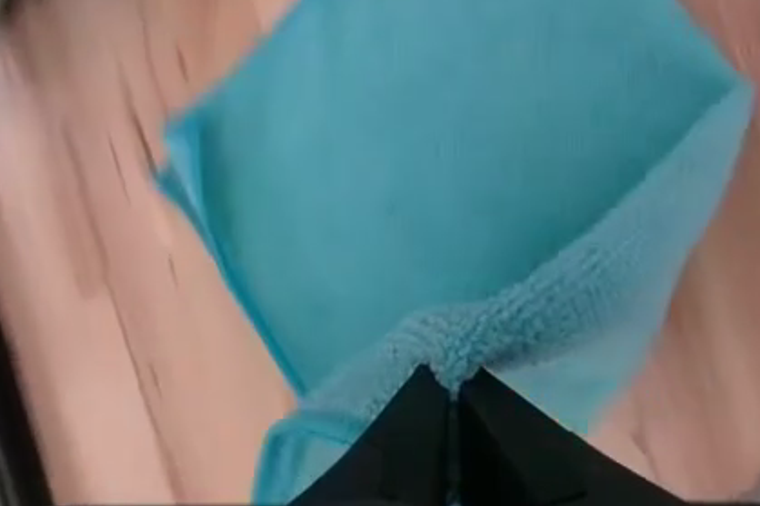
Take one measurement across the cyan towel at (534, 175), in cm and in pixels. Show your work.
Real span ≈ 20.9 cm
Opposite edges: (212, 252), (745, 126)
Span in pixels = √((745 − 212)² + (252 − 126)²) = 548 px
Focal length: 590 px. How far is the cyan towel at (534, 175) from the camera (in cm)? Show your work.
Distance from the camera = focal length × real span ÷ span in pixels = 590 × 20.9 ÷ 548 = 22.5 cm
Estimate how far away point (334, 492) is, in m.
0.060
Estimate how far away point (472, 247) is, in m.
0.218
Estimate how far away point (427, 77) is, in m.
0.216
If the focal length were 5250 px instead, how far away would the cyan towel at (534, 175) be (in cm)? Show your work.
Distance from the camera = focal length × real span ÷ span in pixels = 5250 × 20.9 ÷ 548 = 200.2 cm
